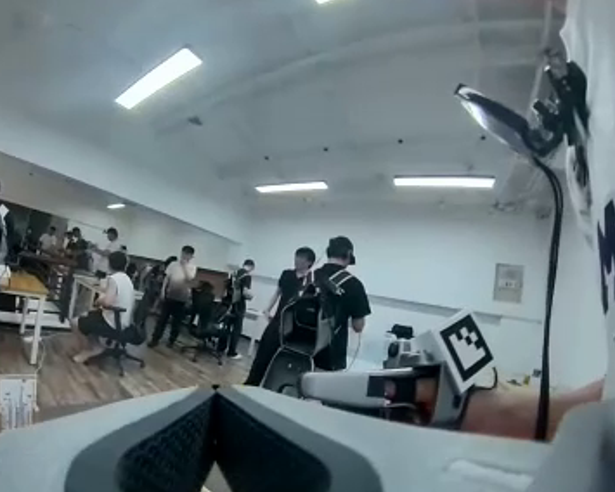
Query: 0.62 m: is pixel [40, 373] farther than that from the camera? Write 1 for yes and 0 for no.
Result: 1
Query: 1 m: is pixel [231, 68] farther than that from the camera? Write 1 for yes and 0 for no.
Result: 1
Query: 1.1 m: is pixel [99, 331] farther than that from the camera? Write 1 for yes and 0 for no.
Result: 1
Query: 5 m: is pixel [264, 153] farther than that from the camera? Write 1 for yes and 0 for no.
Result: 0
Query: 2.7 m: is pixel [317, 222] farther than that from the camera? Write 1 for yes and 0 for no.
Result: 1
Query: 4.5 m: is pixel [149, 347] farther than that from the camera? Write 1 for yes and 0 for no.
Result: 0
